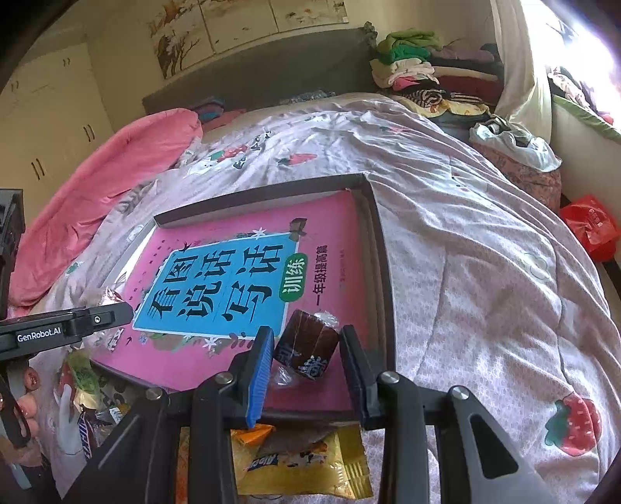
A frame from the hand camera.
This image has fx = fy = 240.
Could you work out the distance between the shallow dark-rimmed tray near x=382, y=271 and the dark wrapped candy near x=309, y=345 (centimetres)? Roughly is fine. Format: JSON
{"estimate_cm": 7}
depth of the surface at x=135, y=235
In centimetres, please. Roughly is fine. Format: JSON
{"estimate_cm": 30}
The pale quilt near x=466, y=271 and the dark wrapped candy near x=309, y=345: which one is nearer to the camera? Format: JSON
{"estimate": "dark wrapped candy"}
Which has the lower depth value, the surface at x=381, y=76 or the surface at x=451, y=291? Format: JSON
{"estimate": "surface at x=451, y=291"}
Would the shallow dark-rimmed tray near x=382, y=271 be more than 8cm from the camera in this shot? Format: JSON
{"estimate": true}
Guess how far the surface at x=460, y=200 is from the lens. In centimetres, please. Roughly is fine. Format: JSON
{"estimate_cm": 20}
